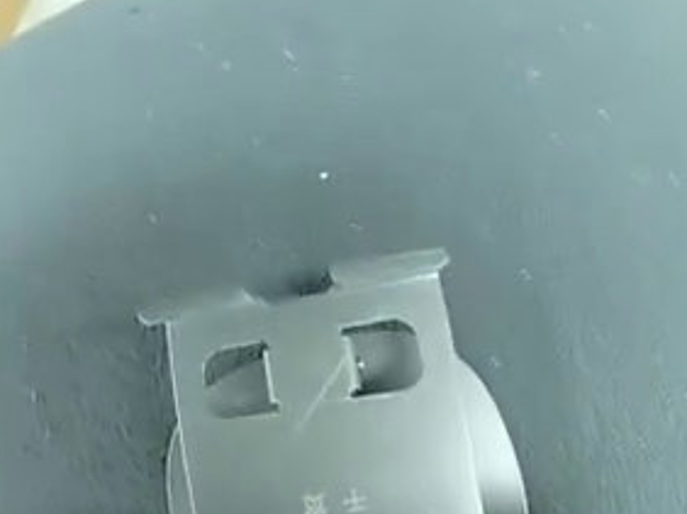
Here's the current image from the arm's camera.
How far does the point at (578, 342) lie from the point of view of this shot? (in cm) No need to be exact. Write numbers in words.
Twelve centimetres.
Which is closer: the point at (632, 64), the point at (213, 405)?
The point at (213, 405).
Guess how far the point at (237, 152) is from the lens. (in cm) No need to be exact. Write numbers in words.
Fourteen centimetres.
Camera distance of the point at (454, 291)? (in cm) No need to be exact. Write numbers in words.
Thirteen centimetres.
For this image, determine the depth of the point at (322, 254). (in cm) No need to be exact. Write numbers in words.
Thirteen centimetres.
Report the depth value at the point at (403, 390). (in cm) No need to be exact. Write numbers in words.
Ten centimetres.
